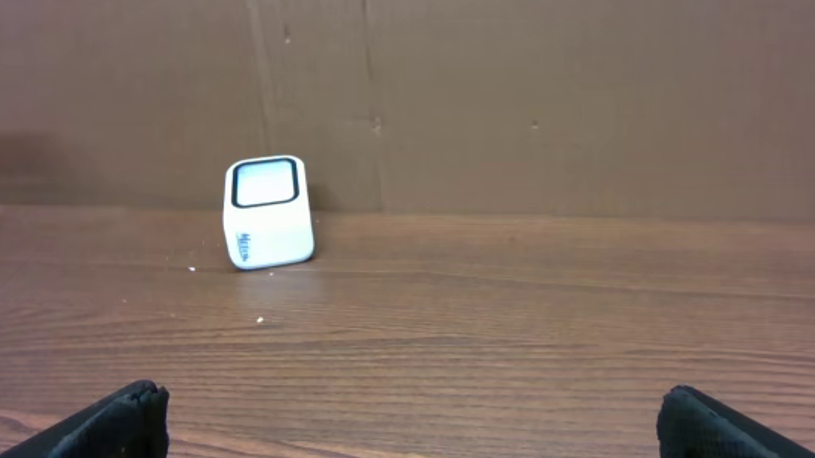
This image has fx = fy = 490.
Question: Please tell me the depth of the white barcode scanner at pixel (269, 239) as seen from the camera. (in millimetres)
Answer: ~515 millimetres

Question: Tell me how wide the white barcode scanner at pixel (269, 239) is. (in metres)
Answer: ~0.089 metres

